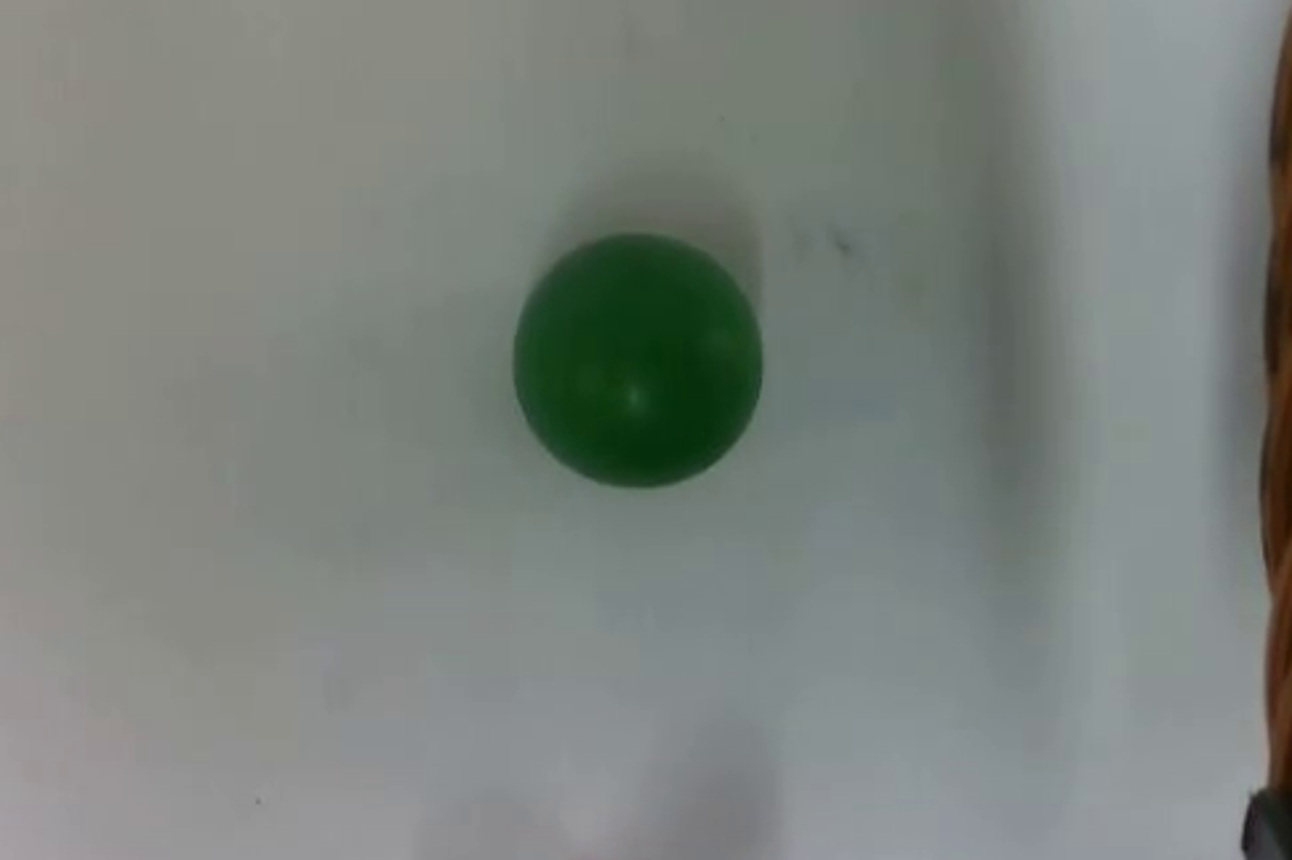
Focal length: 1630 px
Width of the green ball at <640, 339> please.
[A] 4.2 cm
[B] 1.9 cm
A
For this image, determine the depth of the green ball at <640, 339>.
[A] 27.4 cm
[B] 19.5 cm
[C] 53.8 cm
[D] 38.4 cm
A
